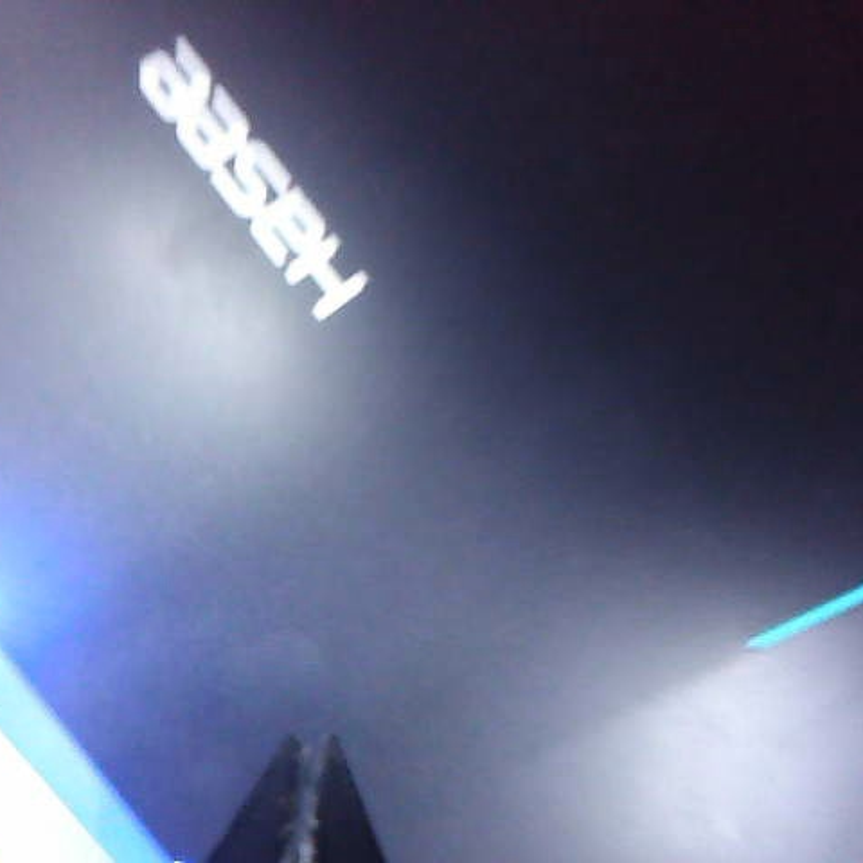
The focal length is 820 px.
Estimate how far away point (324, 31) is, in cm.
19.6
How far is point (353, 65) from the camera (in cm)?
19.6
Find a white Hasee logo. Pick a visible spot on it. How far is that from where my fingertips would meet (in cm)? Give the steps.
Where the fingertips would meet: pixel (309, 747), depth: about 9.6 cm
White Hasee logo: pixel (252, 180), depth: about 20.3 cm
Ahead = object depth - fingertip depth = 20.3 - 9.6 = 10.7 cm
Right of the fingertips: about -2.4 cm
Down from the fingertips: about -9.9 cm
Total distance = sqrt(ahead^2 + right^2 + down^2) = sqrt(10.7^2 + (-2.4)^2 + (-9.9)^2) = 14.8 cm
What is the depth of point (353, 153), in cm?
19.8
